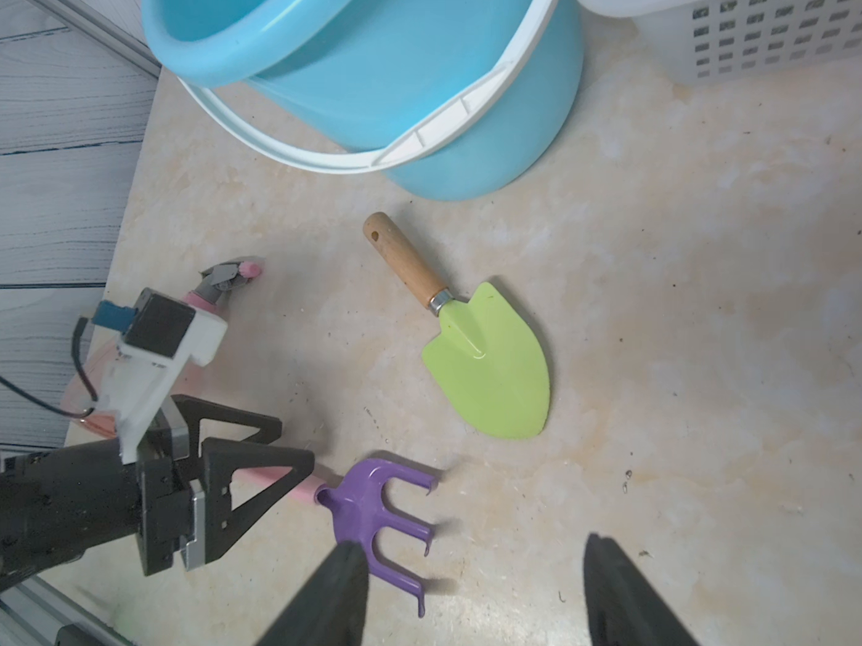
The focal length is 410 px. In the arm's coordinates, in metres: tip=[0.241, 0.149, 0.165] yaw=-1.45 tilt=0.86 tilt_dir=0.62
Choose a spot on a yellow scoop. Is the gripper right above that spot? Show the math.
Yellow scoop: at (486, 361)
Where the gripper would land: (615, 481)
Offset right in the picture ≈ -0.075 m
Offset up in the picture ≈ 0.064 m
Picture right, in the arm's axes = (cos(yaw), sin(yaw)) = (cos(-1.45), sin(-1.45)) = (0.121, -0.993)
Picture up, in the arm's axes = (-sin(yaw), cos(yaw)) = (0.993, 0.121)
Move = offset right × picture right + offset up × picture up = -0.075 × (0.121, -0.993) + 0.064 × (0.993, 0.121) = (0.054, 0.082) m
Goal = tip + move = (0.241, 0.149) + (0.054, 0.082) = (0.295, 0.231) m
Distance to move = √(0.054² + 0.082²) = 0.098 m
Lined up (within 0.02 m)? 0.098 ≥ 0.02, so no
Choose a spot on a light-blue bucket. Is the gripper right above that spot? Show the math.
Light-blue bucket: at (400, 28)
Where the gripper would land: (615, 481)
Offset right in the picture ≈ -0.039 m
Offset up in the picture ≈ 0.164 m
Picture right, in the arm's axes = (cos(yaw), sin(yaw)) = (cos(-1.45), sin(-1.45)) = (0.121, -0.993)
Picture up, in the arm's axes = (-sin(yaw), cos(yaw)) = (0.993, 0.121)
Move = offset right × picture right + offset up × picture up = -0.039 × (0.121, -0.993) + 0.164 × (0.993, 0.121) = (0.158, 0.059) m
Goal = tip + move = (0.241, 0.149) + (0.158, 0.059) = (0.399, 0.208) m
Distance to move = √(0.158² + 0.059²) = 0.169 m
Lined up (within 0.02 m)? 0.169 ≥ 0.02, so no
